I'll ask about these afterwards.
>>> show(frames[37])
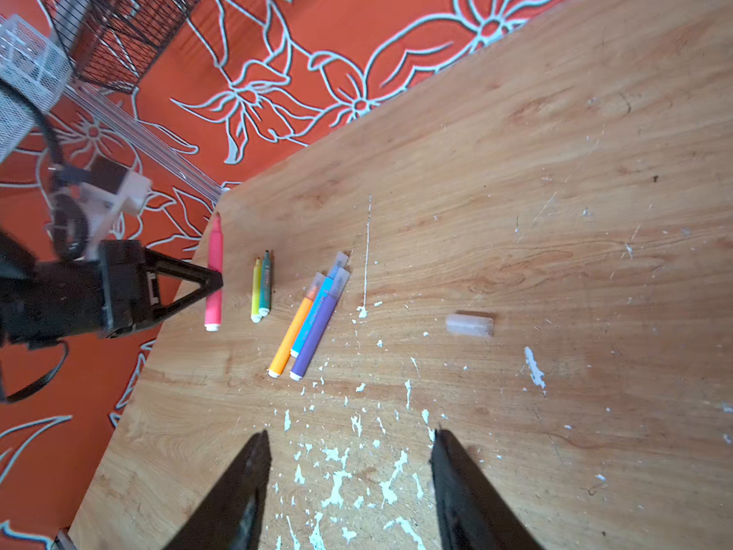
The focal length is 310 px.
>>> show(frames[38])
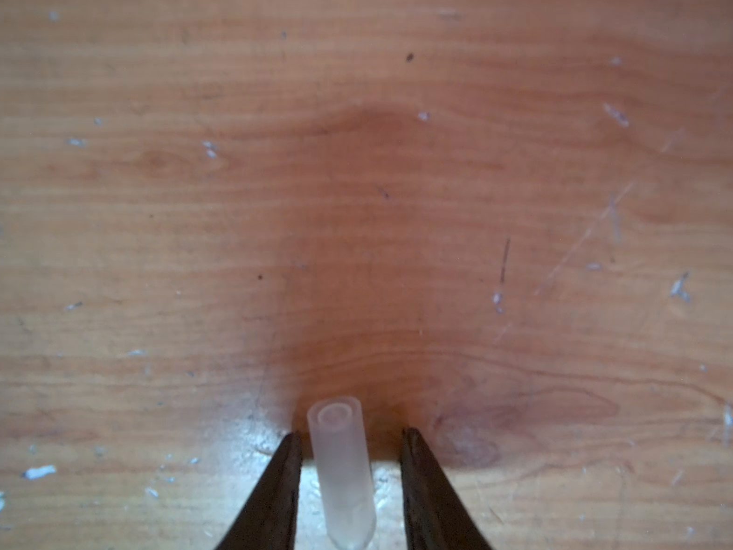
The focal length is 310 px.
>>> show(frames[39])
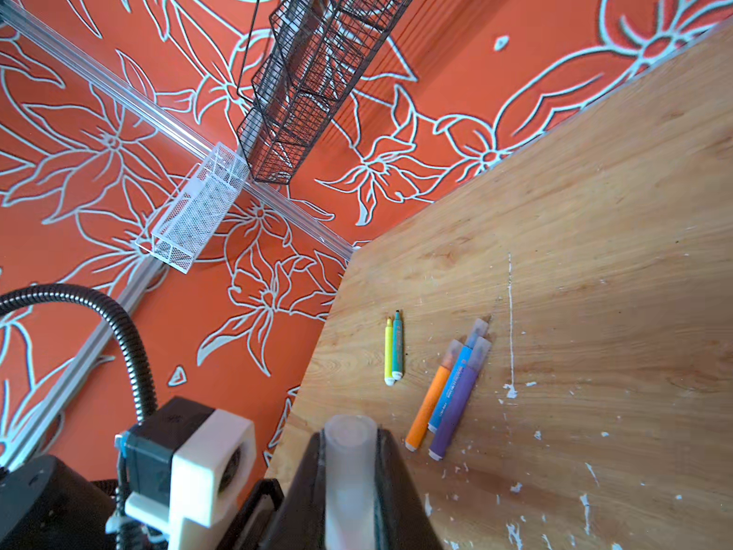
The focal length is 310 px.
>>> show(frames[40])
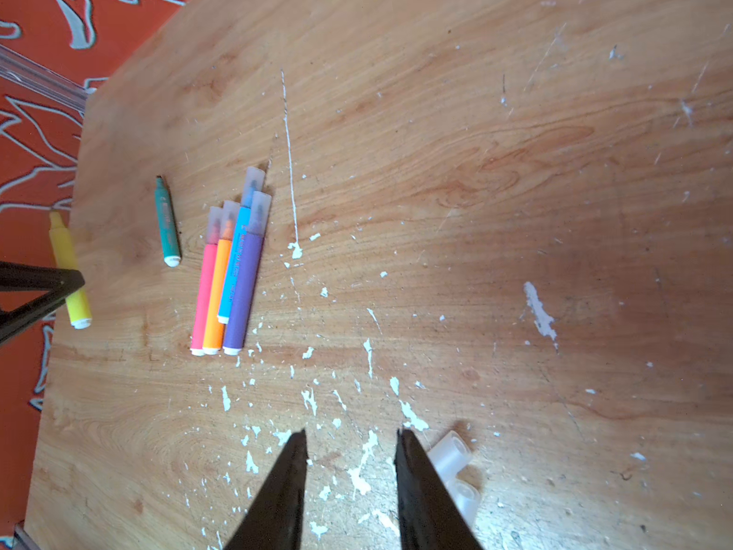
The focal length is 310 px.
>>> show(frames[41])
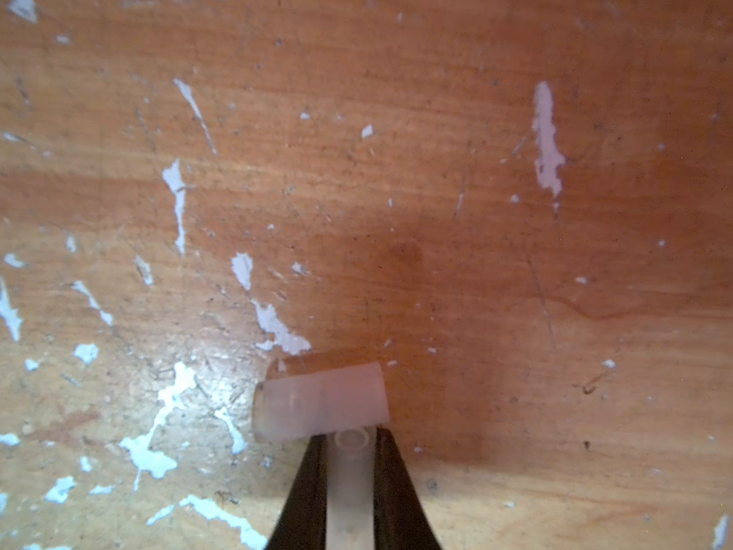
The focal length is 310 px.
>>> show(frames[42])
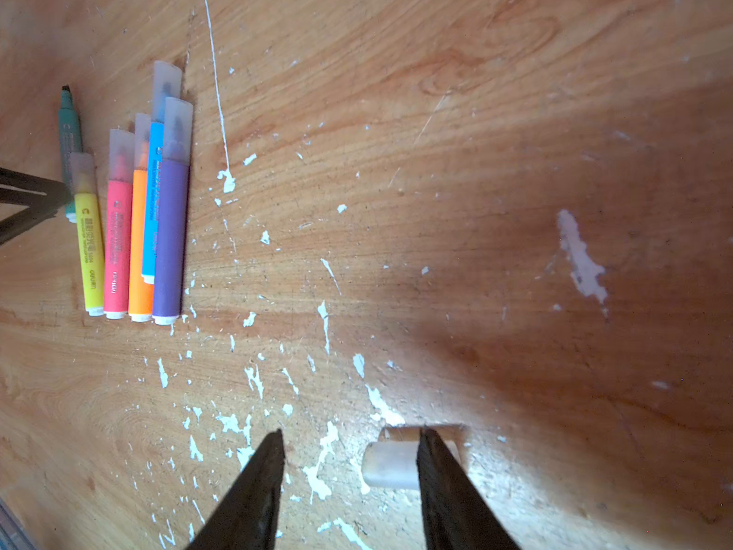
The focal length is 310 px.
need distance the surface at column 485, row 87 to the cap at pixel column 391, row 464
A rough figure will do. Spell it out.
Thirteen centimetres.
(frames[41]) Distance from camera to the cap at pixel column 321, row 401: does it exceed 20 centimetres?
No.
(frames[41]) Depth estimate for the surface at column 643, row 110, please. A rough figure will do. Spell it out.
Nine centimetres.
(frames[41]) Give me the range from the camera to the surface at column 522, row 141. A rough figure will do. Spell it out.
Nine centimetres.
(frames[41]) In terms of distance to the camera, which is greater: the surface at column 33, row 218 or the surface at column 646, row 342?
The surface at column 646, row 342.
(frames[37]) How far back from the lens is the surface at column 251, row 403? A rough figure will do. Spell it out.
Forty centimetres.
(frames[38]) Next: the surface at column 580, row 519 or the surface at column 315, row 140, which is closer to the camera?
The surface at column 315, row 140.
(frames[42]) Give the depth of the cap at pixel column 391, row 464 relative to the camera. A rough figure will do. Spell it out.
Twelve centimetres.
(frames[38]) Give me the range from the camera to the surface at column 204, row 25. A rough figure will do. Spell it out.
Eight centimetres.
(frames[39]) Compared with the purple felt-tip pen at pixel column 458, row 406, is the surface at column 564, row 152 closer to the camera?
No.
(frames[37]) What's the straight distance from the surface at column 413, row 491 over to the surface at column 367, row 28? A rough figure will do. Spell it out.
Fifty-six centimetres.
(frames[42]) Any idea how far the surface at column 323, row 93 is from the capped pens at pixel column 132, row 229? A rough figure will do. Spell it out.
Seventeen centimetres.
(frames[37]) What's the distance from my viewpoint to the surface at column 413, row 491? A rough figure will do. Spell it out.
Twenty-five centimetres.
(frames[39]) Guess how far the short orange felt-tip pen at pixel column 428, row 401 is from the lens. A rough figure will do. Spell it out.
Thirty-eight centimetres.
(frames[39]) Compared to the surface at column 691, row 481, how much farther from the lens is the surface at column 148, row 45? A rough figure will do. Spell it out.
Forty-one centimetres.
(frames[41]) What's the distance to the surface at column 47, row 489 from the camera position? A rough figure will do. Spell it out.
Nine centimetres.
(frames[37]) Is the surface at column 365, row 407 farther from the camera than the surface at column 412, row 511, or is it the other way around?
The surface at column 365, row 407.
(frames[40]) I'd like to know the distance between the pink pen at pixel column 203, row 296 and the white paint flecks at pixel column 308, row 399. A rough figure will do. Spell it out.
Fourteen centimetres.
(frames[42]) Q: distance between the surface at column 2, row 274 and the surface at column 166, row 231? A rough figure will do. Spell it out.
Forty-five centimetres.
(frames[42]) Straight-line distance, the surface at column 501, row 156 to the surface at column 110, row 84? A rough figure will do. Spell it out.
Thirty-two centimetres.
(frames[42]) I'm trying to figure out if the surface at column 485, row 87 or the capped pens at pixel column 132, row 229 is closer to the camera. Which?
The surface at column 485, row 87.
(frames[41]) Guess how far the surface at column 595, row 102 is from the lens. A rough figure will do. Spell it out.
Nine centimetres.
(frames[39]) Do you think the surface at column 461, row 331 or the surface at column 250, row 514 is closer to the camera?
The surface at column 250, row 514.
